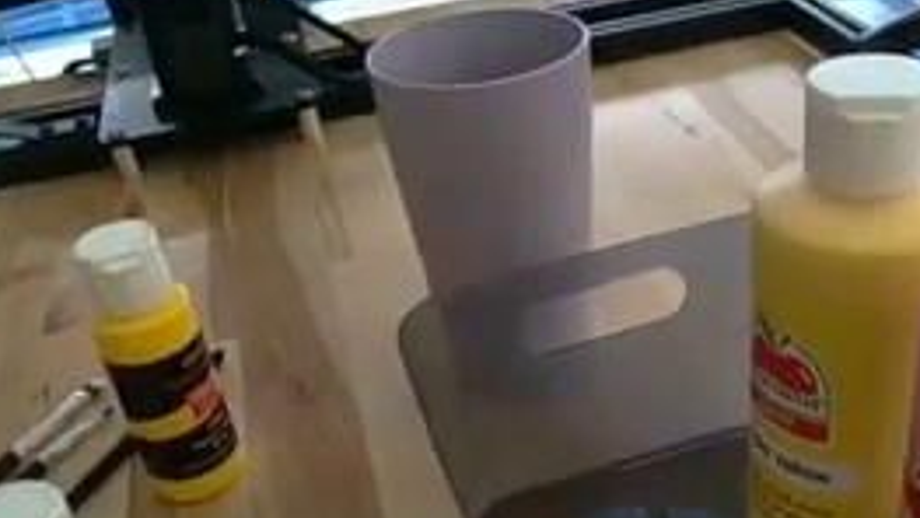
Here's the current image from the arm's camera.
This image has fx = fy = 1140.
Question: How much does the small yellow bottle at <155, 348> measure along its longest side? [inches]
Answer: 3.9 inches.

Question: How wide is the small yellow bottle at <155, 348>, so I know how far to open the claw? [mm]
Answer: 31 millimeters.

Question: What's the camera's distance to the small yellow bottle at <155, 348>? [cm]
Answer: 36.9 centimeters.

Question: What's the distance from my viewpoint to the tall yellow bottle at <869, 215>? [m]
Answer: 0.237 meters.

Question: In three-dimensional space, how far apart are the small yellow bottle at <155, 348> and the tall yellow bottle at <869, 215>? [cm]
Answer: 23.9 centimeters.

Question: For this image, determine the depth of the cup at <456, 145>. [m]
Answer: 0.369 meters.

